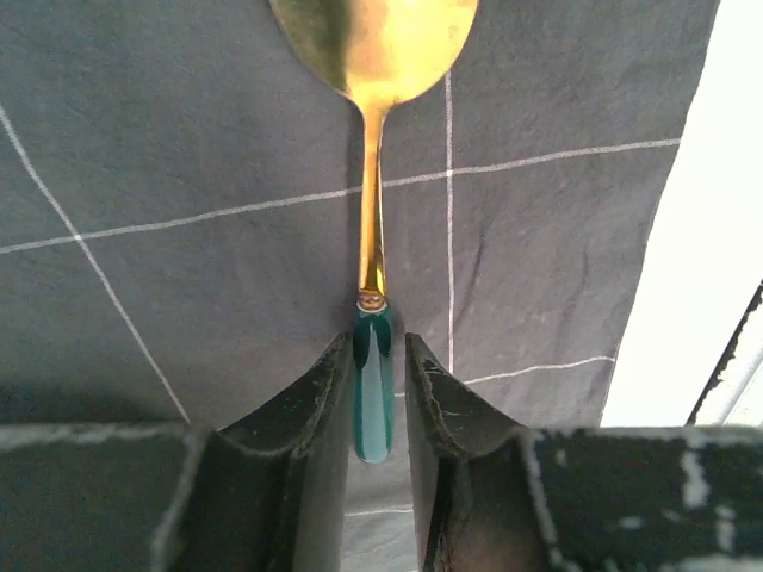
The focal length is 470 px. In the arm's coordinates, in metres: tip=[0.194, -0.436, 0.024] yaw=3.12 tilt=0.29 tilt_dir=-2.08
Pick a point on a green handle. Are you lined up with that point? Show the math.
Green handle: pixel (372, 333)
Where the gripper would land: (378, 344)
Error right in the image: about -0.002 m
Error up in the image: about 0.009 m
Image right, in the arm's axes = (cos(yaw), sin(yaw)) = (cos(3.12), sin(3.12)) = (-1.000, 0.022)
Image up, in the arm's axes = (-sin(yaw), cos(yaw)) = (-0.022, -1.000)
Move = error right * image right + error up * image up = -0.002 * (-1.000, 0.022) + 0.009 * (-0.022, -1.000) = (0.002, -0.009) m
New position = tip + move = (0.194, -0.436) + (0.002, -0.009) = (0.196, -0.445) m
Length of the move = sqrt(0.002^2 + (-0.009)^2) = 0.009 m
Lined up (within 0.02 m)? 0.009 < 0.02, so yes
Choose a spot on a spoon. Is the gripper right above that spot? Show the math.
Spoon: pixel (379, 50)
Where the gripper would land: (378, 344)
Error right in the image: about 0.001 m
Error up in the image: about 0.086 m
Image right, in the arm's axes = (cos(yaw), sin(yaw)) = (cos(3.12), sin(3.12)) = (-1.000, 0.022)
Image up, in the arm's axes = (-sin(yaw), cos(yaw)) = (-0.022, -1.000)
Move = error right * image right + error up * image up = 0.001 * (-1.000, 0.022) + 0.086 * (-0.022, -1.000) = (-0.003, -0.086) m
New position = tip + move = (0.194, -0.436) + (-0.003, -0.086) = (0.191, -0.522) m
Length of the move = sqrt((-0.003)^2 + (-0.086)^2) = 0.086 m
Lined up (within 0.02 m)? 0.086 >= 0.02, so no
